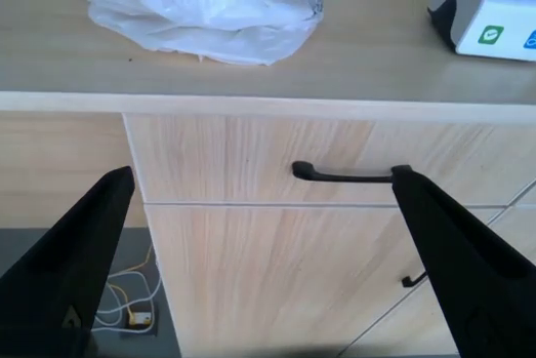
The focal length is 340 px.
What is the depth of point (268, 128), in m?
0.289
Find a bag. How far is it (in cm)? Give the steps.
Position in the image: (247, 32)
Edge pixels: (117, 32), (312, 32)
Apparent span = 312 − 117 = 195 px
True span ≈ 17.4 cm
Depth = focal length × true span ÷ apparent span = 340 × 17.4 ÷ 195 = 30.3 cm
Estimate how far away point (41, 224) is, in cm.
123.1
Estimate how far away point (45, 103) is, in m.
0.265
